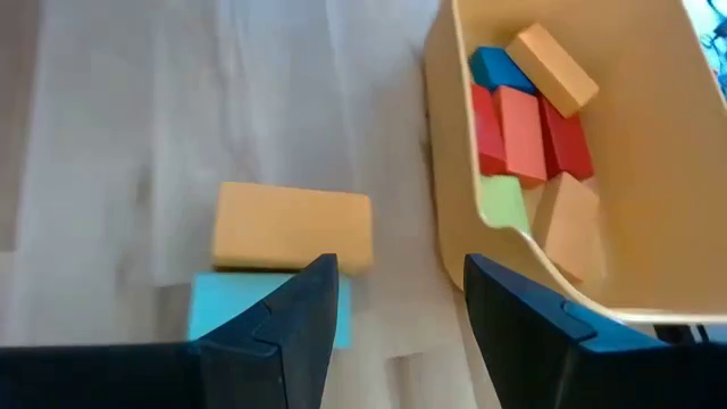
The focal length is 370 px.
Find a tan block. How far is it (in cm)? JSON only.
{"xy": [284, 225], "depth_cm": 14.0}
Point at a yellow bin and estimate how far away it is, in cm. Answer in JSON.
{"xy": [654, 115], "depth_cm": 21.3}
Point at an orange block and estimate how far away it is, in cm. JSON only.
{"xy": [516, 103], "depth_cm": 22.7}
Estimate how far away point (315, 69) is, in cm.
20.6
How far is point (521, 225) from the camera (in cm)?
19.8
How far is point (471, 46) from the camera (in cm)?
24.6
